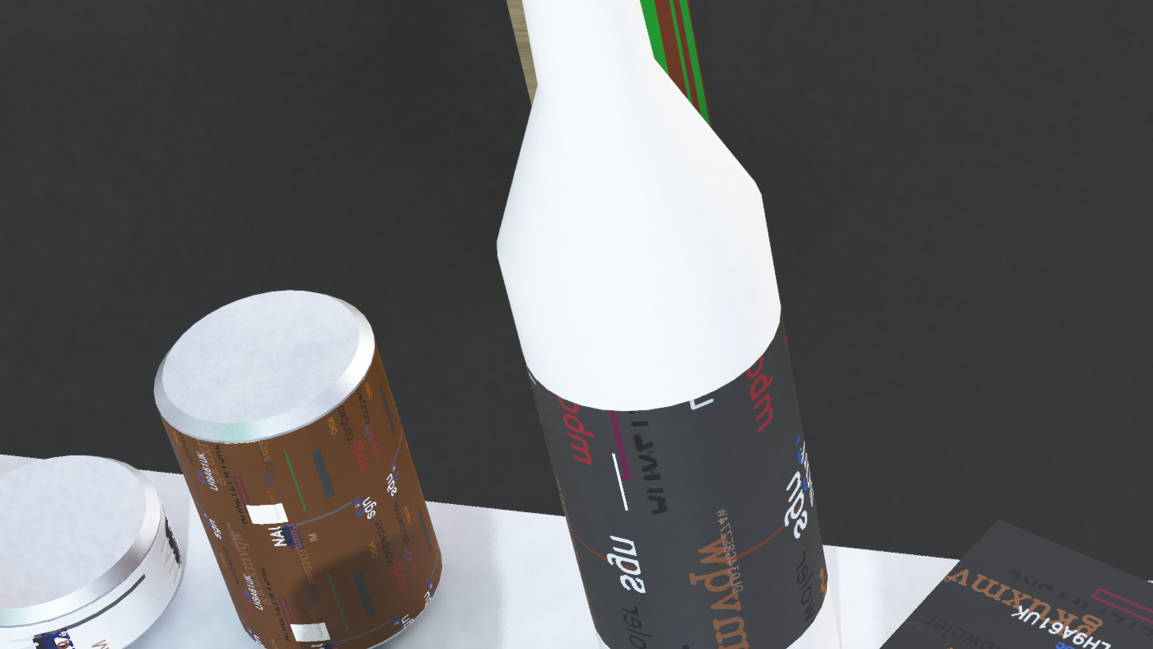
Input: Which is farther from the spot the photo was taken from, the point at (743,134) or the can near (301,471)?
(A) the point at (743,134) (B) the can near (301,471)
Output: (A) the point at (743,134)
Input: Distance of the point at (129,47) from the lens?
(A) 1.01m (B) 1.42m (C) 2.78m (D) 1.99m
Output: (C) 2.78m
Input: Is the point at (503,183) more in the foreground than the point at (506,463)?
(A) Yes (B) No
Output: (B) No
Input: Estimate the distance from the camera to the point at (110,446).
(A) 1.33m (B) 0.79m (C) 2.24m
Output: (C) 2.24m
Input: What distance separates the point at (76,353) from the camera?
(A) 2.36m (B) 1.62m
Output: (A) 2.36m
